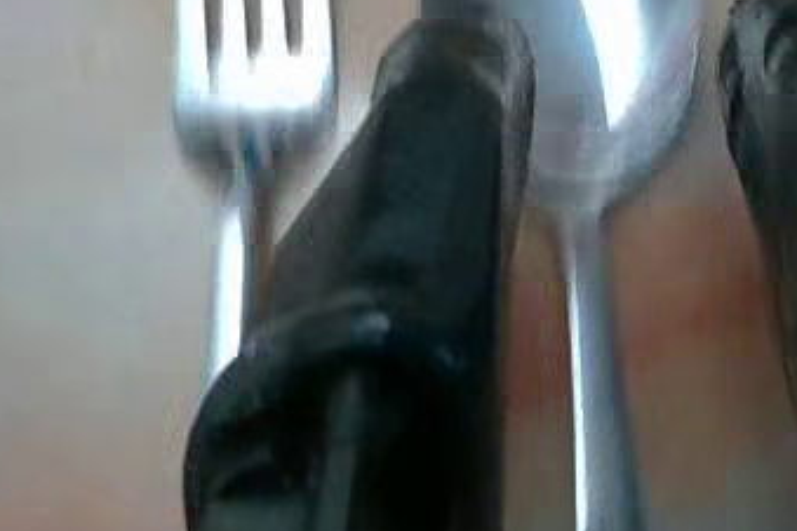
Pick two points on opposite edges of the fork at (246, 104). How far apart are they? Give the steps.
Real size ≈ 2.2 cm
Edges: (175, 104), (332, 104)
Apparent size = 332 - 175 = 157 px
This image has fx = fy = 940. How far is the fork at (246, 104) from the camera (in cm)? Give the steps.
Distance = focal length * real size / apparent size = 940 * 2.2 / 157 = 13.2 cm
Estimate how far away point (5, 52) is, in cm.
13.7
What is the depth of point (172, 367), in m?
0.11
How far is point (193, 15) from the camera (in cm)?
13.9
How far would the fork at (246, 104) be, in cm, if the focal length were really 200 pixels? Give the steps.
Distance = focal length * real size / apparent size = 200 * 2.2 / 157 = 2.8 cm
